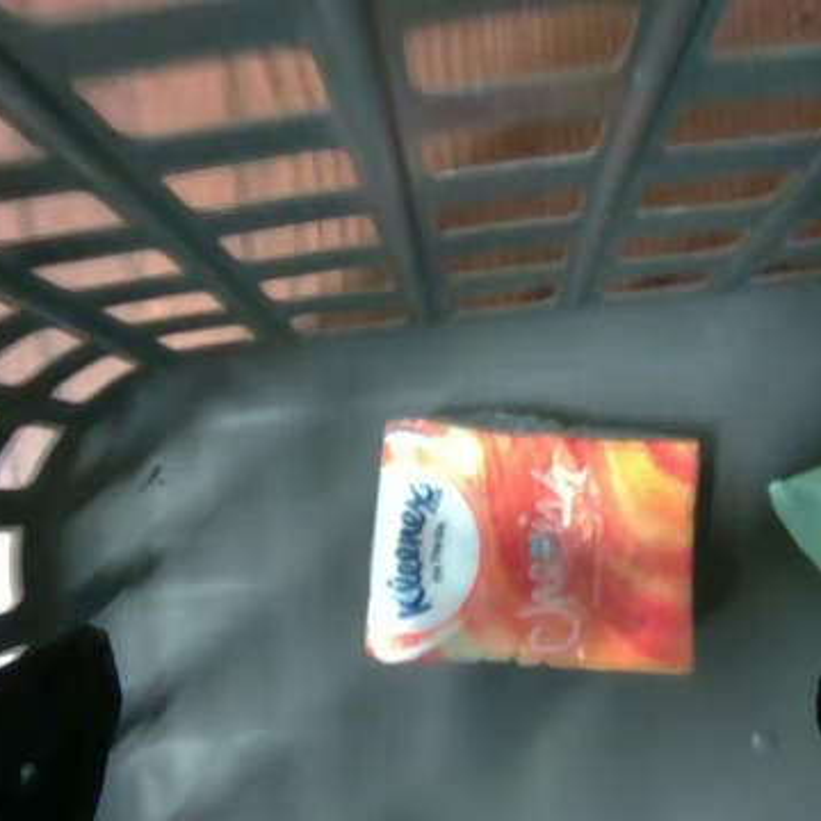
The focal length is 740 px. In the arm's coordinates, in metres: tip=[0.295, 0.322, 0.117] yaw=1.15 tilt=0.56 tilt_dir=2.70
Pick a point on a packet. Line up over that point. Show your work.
Packet: at (532, 534)
Going straight down, the gripper lands at: (456, 597)
Gap right in the image ≈ 0.017 m
Gap up in the image ≈ 0.014 m
Image right, in the arm's axes = (cos(yaw), sin(yaw)) = (cos(1.15), sin(1.15)) = (0.408, 0.913)
Image up, in the arm's axes = (-sin(yaw), cos(yaw)) = (-0.913, 0.408)
Move = gap right × image right + gap up × image up = 0.017 × (0.408, 0.913) + 0.014 × (-0.913, 0.408) = (-0.006, 0.021) m
New position = tip + move = (0.295, 0.322) + (-0.006, 0.021) = (0.289, 0.343) m
Length of the move = √((-0.006)² + 0.021²) = 0.022 m
Lined up already (within 0.02 m)? 0.022 ≥ 0.02, so no
